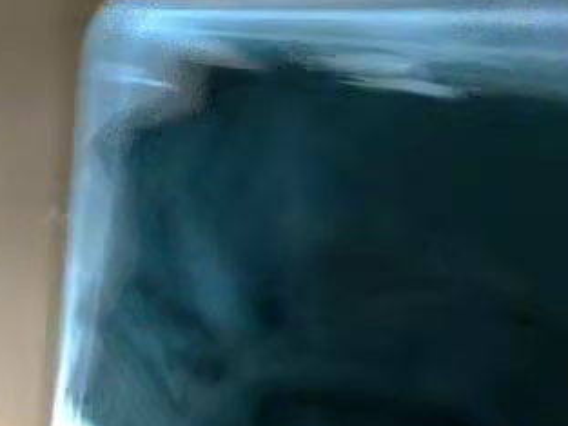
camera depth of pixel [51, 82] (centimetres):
76.4
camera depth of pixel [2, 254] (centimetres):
77.7
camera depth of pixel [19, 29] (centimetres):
72.4
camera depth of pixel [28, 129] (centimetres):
75.9
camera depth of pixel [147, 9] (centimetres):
26.5
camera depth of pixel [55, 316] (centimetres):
84.3
